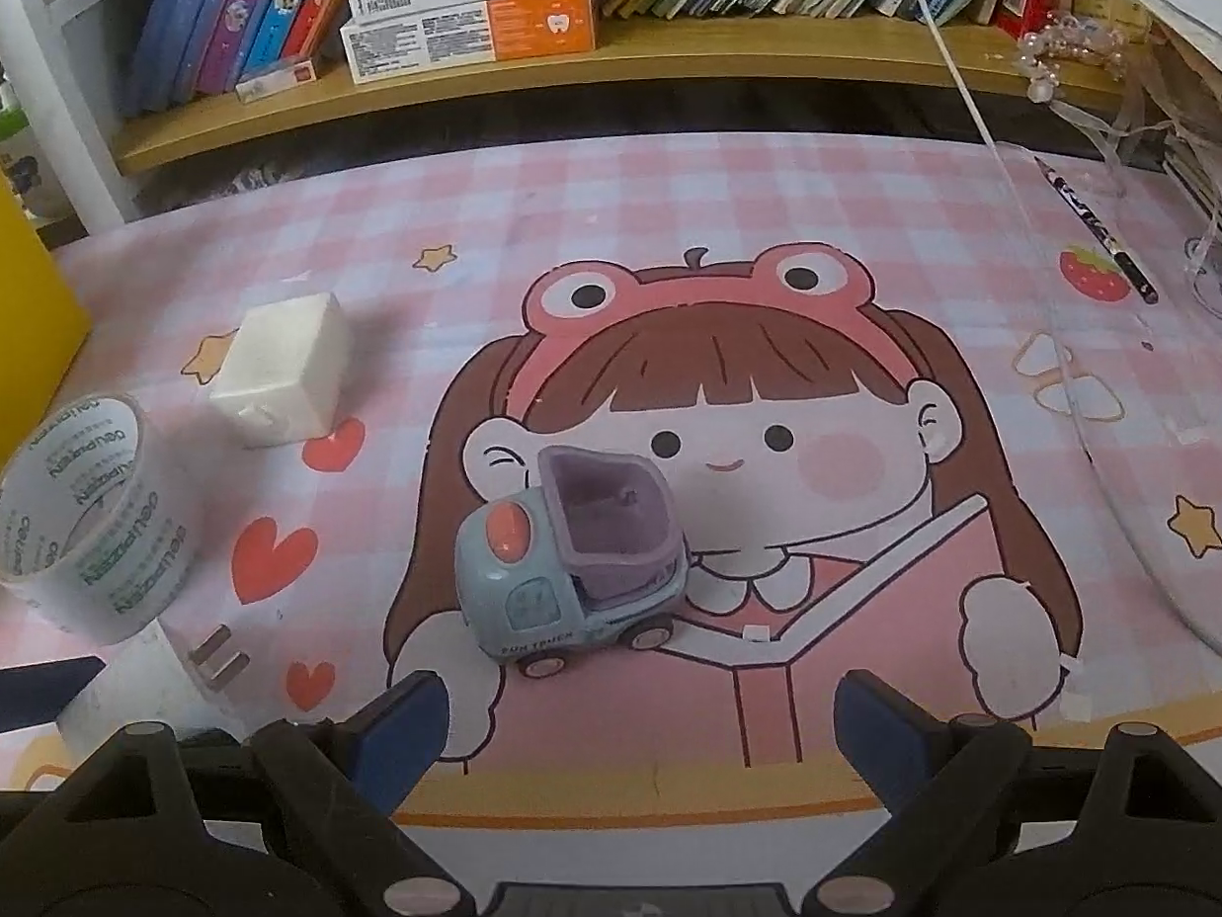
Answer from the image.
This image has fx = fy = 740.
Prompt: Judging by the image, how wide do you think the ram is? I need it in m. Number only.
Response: Ram not visible.

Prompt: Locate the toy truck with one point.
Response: (567,563)

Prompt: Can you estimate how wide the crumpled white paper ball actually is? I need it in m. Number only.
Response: No crumpled white paper ball visible.

